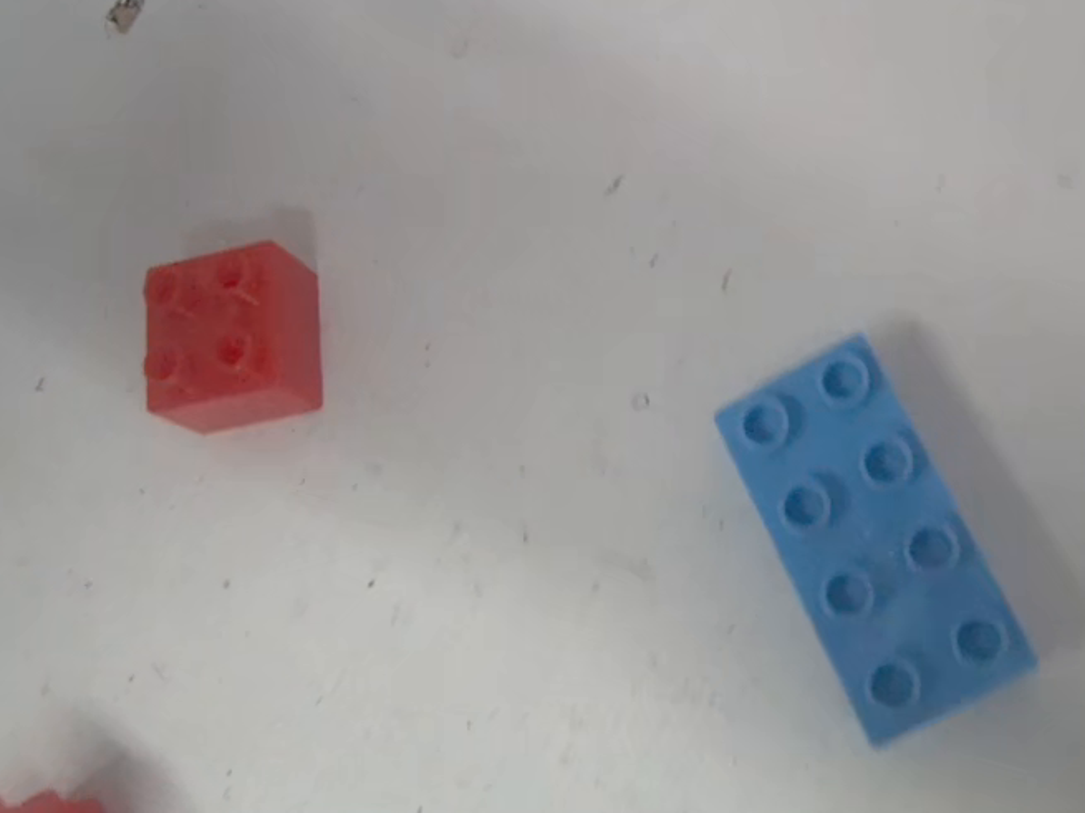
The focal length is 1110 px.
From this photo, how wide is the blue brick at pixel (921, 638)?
1.2 in
